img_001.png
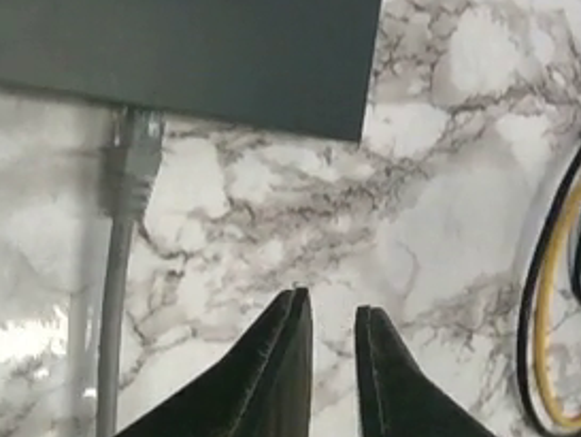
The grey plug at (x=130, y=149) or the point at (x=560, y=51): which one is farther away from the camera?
The point at (x=560, y=51) is further.

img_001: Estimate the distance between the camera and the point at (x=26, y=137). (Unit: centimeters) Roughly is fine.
24 cm, roughly.

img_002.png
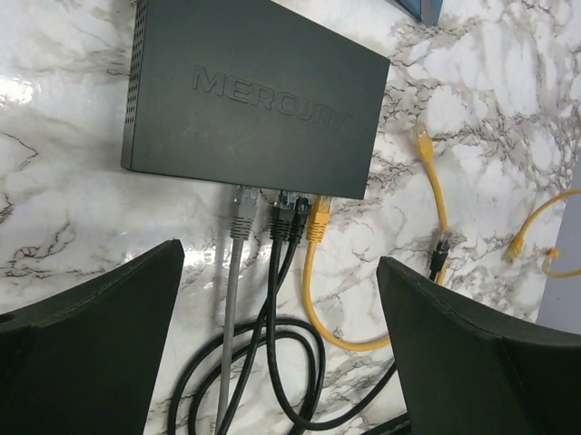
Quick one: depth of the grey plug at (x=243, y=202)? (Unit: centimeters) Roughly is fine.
That's 21 cm.

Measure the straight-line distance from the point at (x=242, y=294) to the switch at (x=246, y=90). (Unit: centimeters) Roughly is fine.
I get 13 cm.

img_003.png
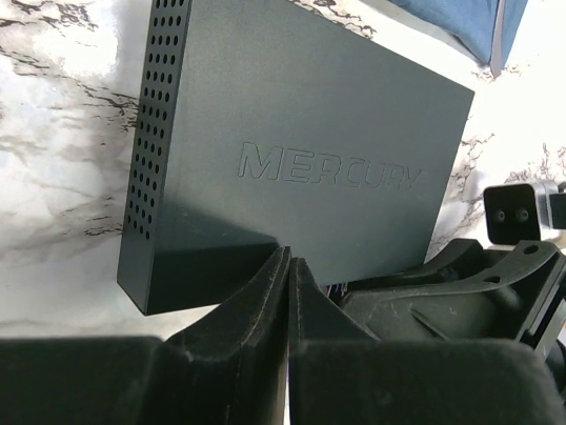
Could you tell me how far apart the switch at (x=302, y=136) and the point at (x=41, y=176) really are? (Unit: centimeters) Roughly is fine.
Somewhere around 8 cm.

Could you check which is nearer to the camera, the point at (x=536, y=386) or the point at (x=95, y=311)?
The point at (x=536, y=386) is nearer.

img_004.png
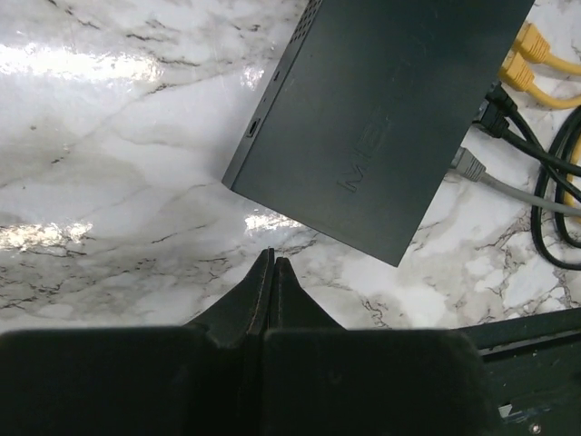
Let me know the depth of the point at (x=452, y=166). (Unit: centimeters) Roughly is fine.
20 cm, roughly.

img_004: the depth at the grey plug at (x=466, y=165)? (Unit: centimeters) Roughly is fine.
I'd say 20 cm.

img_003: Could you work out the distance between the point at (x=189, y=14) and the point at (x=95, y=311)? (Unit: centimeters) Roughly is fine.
Close to 10 cm.

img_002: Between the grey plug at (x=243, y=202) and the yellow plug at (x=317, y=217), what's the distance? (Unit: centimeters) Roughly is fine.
Just about 6 cm.

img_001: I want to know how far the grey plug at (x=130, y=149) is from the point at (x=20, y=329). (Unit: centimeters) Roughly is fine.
Approximately 6 cm.

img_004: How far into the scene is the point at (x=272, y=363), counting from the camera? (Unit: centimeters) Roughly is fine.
Estimated at 3 cm.

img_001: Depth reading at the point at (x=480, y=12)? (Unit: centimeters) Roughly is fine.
I'd estimate 40 cm.

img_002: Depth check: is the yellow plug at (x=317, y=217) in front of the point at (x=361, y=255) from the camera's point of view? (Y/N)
Y

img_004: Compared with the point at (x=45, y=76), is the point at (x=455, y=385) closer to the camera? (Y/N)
Y

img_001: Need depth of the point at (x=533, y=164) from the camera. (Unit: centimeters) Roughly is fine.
That's 46 cm.

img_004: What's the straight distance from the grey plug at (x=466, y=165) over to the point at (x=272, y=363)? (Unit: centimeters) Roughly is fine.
20 cm or so.

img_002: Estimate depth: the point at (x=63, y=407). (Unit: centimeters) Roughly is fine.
The depth is 8 cm.

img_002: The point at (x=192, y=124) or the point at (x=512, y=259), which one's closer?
The point at (x=192, y=124) is in front.

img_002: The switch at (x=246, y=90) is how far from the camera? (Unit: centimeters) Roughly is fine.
The depth is 19 cm.

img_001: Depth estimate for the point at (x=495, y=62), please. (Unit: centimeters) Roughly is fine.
42 cm or so.

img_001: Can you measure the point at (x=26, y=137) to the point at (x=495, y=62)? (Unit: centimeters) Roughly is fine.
Estimated: 26 cm.

